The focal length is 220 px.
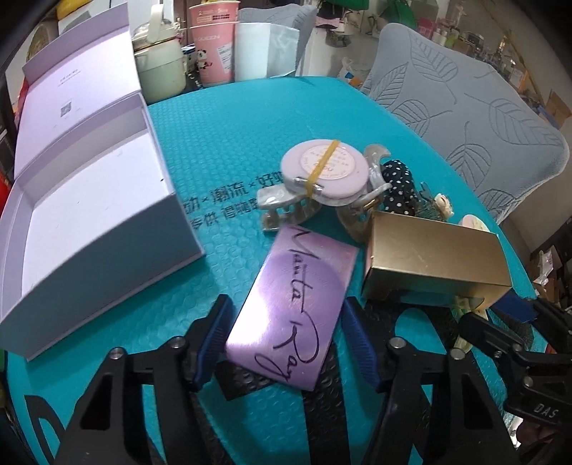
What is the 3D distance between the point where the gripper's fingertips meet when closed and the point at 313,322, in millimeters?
28

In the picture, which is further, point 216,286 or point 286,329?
point 216,286

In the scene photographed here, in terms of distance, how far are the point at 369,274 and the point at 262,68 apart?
15.29 inches

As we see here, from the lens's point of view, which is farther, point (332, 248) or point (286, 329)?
point (332, 248)

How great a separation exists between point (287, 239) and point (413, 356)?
0.094m

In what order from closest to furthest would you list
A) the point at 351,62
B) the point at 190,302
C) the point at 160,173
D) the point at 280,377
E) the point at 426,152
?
the point at 280,377
the point at 190,302
the point at 160,173
the point at 426,152
the point at 351,62

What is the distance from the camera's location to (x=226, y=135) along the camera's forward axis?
21.0cm

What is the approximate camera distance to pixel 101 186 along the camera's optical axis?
16.4cm

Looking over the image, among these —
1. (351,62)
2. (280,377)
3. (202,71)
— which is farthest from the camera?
(351,62)

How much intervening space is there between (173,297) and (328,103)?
1.020ft

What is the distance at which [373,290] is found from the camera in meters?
0.118

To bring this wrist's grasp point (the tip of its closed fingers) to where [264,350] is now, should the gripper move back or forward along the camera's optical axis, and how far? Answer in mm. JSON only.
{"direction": "back", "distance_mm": 32}

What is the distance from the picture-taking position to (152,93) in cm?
25.2

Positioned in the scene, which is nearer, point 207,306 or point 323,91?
point 207,306

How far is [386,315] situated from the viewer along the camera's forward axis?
127 mm

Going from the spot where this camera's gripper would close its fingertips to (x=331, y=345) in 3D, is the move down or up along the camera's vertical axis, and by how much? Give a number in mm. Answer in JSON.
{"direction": "down", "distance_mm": 25}

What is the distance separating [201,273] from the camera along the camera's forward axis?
13.2 centimetres

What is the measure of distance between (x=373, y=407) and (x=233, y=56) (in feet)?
1.590

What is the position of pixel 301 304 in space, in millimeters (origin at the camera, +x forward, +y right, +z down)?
(112, 9, 33)

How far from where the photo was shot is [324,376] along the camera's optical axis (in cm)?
10.6

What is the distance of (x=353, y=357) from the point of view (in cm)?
11.2

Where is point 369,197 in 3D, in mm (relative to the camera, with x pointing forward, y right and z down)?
(118, 49, -26)

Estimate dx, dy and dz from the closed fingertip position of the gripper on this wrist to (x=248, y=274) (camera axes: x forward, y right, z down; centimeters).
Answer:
(0.5, -2.2, -1.5)

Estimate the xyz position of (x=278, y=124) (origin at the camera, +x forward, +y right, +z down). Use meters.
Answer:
(0.228, -0.008, -0.136)

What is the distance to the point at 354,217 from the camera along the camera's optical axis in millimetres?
142

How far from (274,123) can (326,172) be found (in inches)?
5.81
